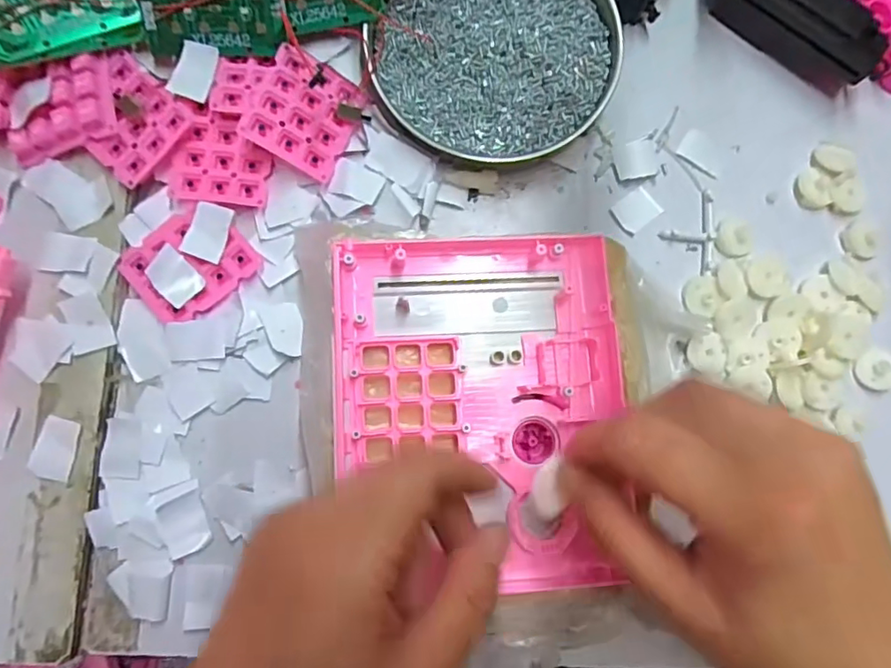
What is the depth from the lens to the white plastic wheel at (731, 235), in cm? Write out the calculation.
Edge pixels: (733, 218), (733, 258)
Real size across the line of sight: about 2.2 cm
Apparent size = 258 - 218 = 40 px
Focal length: about 560 px
Depth = focal length * real size / apparent size = 560 * 2.2 / 40 = 30.8 cm
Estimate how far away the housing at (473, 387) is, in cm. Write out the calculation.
Edge pixels: (509, 236), (507, 595)
Real size across the line of sight: about 16.9 cm
Apparent size = sqrt((509 - 507)^2 + (595 - 236)^2) = 359 px
Depth = focal length * real size / apparent size = 560 * 16.9 / 359 = 26.4 cm
